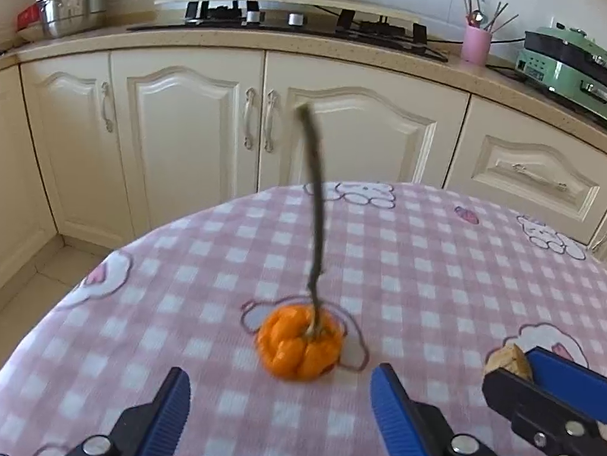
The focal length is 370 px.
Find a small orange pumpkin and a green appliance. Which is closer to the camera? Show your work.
Small orange pumpkin: pixel (291, 356), depth ≈ 16.3 cm
Green appliance: pixel (558, 61), depth ≈ 54.0 cm
Compare the depths: 16.3 < 54.0
Closer: small orange pumpkin
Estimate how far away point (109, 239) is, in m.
1.15
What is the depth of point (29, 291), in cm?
110.8
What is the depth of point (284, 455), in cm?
14.0
